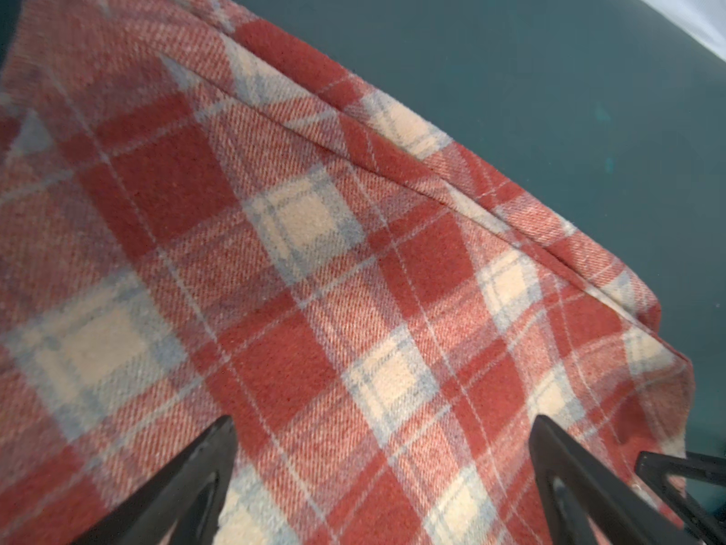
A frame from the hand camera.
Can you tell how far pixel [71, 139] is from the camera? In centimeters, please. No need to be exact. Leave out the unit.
13
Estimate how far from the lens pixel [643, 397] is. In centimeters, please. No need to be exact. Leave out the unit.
24
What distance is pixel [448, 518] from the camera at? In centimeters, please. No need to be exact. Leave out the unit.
18
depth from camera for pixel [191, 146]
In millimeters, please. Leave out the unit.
139
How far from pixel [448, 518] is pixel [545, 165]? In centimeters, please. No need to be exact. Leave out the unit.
23
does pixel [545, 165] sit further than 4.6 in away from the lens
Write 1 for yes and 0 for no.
1
